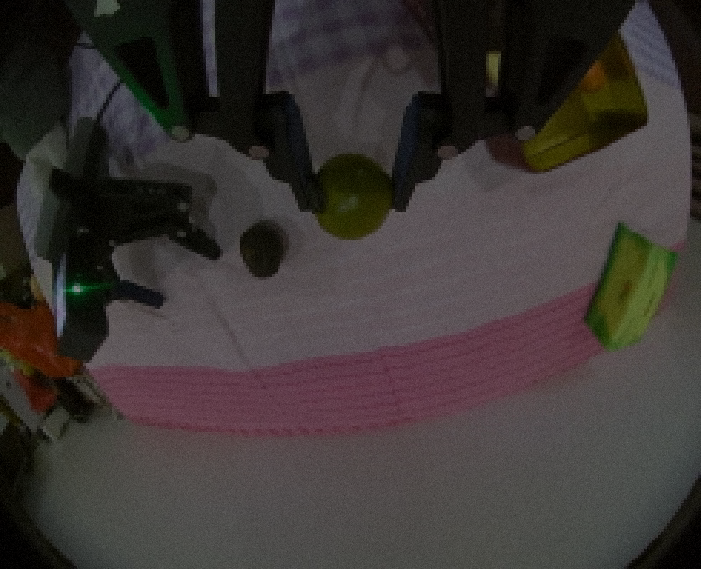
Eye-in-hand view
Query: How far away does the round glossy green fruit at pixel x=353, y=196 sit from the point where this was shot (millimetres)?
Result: 102 millimeters.
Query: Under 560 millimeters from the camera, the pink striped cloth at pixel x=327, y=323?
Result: Yep.
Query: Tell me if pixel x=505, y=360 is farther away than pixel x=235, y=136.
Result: Yep.
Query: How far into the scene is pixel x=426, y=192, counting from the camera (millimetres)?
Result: 189 millimeters.
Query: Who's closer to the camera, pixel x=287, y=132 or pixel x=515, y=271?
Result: Pixel x=287, y=132.
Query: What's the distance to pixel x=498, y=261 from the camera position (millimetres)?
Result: 212 millimeters.
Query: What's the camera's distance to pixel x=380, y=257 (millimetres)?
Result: 214 millimeters.
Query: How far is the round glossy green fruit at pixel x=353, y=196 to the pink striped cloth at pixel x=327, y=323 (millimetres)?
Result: 165 millimeters.
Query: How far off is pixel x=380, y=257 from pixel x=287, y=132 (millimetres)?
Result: 153 millimeters.
